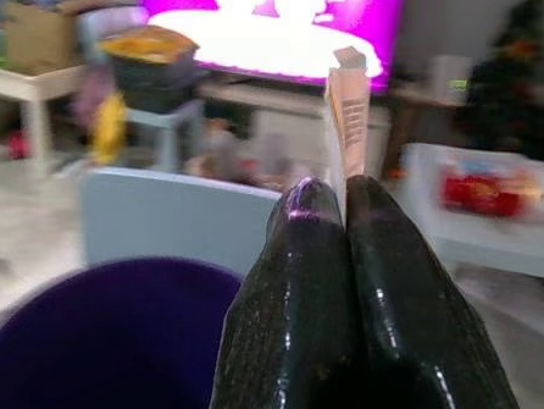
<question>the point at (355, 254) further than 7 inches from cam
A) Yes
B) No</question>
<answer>B) No</answer>
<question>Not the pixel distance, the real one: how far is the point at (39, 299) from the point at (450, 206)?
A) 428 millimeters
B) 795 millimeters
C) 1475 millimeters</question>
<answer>B) 795 millimeters</answer>
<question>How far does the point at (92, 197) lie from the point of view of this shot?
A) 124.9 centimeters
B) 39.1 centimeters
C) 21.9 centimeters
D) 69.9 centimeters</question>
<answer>D) 69.9 centimeters</answer>
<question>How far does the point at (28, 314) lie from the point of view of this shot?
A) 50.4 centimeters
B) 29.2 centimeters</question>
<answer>A) 50.4 centimeters</answer>
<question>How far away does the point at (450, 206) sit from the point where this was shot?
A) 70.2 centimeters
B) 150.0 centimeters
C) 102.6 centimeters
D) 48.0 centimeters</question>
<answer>C) 102.6 centimeters</answer>
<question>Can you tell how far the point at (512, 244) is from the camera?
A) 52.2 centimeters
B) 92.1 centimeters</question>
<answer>B) 92.1 centimeters</answer>
